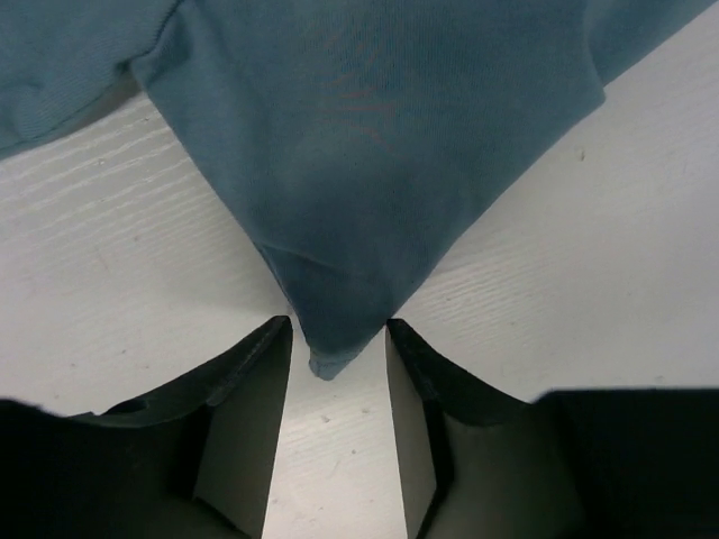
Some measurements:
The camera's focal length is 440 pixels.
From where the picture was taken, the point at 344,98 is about 0.109 metres away.
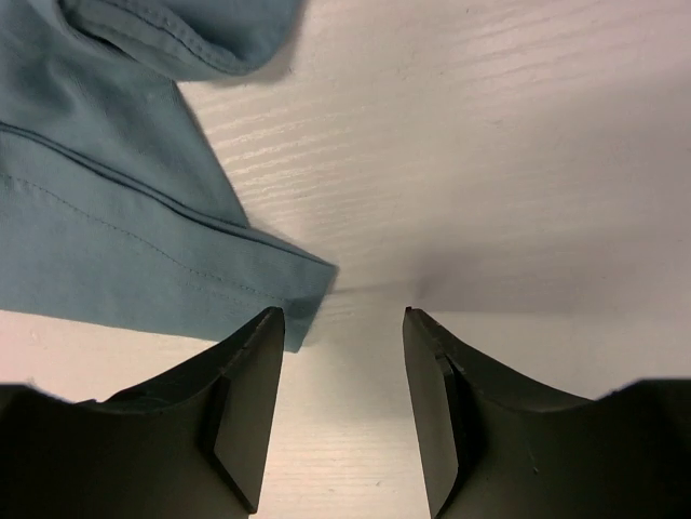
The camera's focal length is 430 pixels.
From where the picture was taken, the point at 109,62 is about 0.127 metres away.
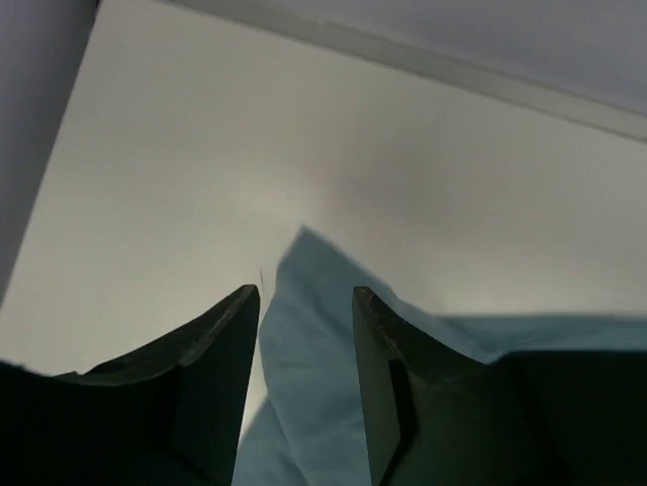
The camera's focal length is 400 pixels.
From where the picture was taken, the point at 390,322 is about 0.103 metres away.
